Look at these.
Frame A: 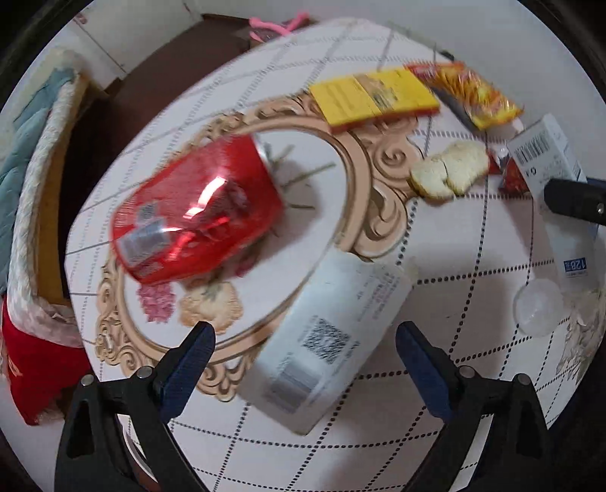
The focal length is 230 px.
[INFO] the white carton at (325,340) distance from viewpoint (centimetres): 9.8
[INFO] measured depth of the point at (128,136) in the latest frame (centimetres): 82.9
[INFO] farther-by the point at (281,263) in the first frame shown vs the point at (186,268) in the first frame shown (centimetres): 3.3
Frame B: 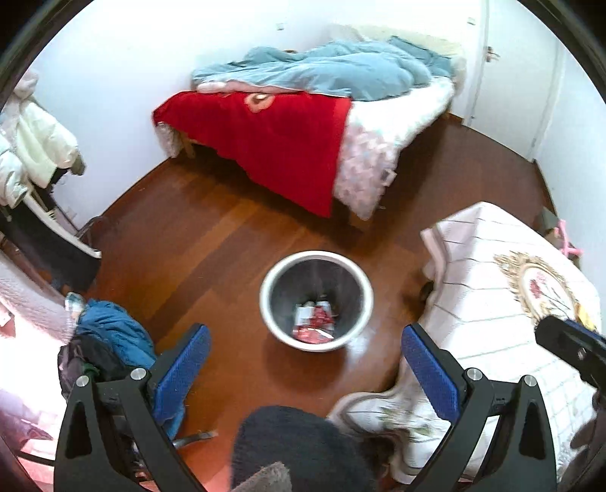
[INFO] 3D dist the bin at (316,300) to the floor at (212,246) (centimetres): 52.5
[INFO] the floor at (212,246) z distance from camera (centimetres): 94.3
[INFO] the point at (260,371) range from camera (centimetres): 64.9
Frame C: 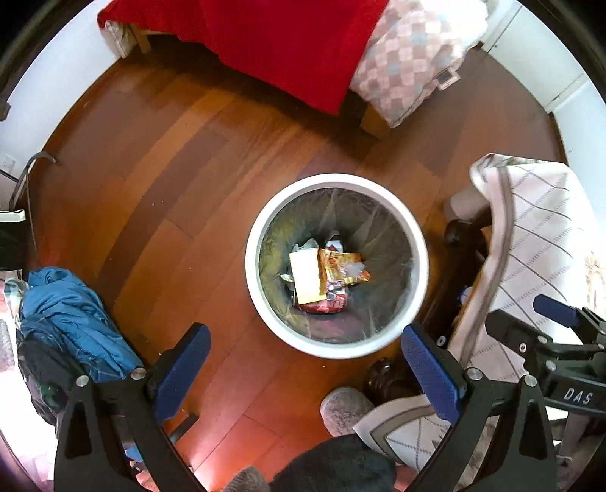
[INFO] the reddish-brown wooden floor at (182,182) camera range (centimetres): 55.9
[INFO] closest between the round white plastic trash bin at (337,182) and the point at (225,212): round white plastic trash bin at (337,182)
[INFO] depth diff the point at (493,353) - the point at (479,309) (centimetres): -7.5
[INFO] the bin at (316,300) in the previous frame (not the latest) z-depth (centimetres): 70.1
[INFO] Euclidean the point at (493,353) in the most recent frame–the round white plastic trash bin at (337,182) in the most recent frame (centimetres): 32.4
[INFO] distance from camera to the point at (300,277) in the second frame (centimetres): 61.1
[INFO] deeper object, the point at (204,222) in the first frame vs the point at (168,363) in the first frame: point at (204,222) in the first frame
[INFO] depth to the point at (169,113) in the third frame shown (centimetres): 59.2
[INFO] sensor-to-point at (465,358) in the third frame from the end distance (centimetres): 11.3
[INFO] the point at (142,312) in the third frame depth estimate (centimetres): 49.9
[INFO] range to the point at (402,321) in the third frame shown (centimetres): 27.9
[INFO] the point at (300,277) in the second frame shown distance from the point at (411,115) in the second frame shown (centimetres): 65.8
